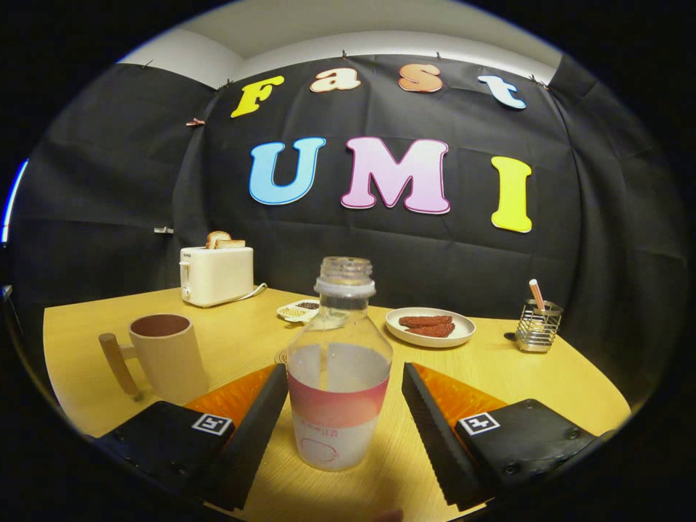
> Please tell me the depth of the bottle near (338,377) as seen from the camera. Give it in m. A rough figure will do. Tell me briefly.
The camera sees the bottle near (338,377) at a depth of 0.11 meters.
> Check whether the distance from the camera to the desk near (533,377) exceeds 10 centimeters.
Yes
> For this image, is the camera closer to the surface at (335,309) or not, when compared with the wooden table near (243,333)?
Yes
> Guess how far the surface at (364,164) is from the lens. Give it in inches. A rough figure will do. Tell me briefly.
The surface at (364,164) has a depth from the camera of 29 inches.
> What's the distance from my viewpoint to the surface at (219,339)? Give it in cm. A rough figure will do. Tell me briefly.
The surface at (219,339) appears at a camera distance of 34 centimeters.
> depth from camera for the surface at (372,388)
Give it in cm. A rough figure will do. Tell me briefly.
In camera coordinates, the surface at (372,388) has a depth of 11 centimeters.
